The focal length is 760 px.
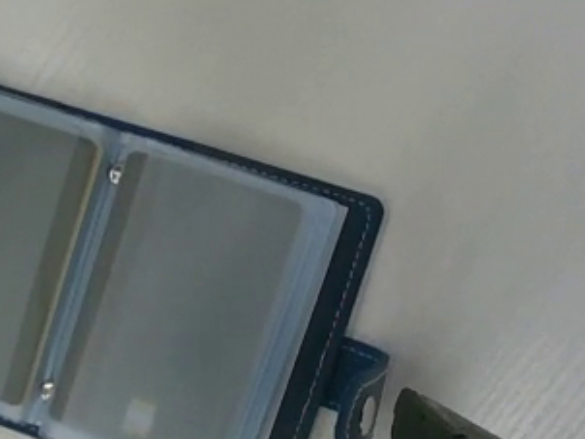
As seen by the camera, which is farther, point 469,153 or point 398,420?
point 469,153

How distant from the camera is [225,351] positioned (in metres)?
0.216

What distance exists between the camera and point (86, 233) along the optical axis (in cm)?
22.2

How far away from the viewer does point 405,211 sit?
220 millimetres

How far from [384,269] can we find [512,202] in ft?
0.126

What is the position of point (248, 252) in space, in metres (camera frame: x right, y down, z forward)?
(-0.013, 0.010, 0.218)

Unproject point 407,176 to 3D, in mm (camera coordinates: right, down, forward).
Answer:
(31, -11, 220)

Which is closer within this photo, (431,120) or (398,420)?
(398,420)

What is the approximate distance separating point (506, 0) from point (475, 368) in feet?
0.328

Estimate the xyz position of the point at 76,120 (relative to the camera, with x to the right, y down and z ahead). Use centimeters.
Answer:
(-6.4, -2.9, 22.5)

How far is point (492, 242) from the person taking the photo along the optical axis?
21.7cm

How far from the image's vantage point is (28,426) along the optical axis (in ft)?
0.731

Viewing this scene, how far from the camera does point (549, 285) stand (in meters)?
0.215

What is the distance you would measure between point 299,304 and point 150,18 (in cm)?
9.6

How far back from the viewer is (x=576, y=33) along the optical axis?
0.218 m

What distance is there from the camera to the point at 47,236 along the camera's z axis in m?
0.223

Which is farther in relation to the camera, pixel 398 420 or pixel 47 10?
pixel 47 10

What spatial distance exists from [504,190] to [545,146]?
15 mm

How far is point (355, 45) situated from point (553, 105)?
55 millimetres

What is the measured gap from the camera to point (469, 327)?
0.710 ft
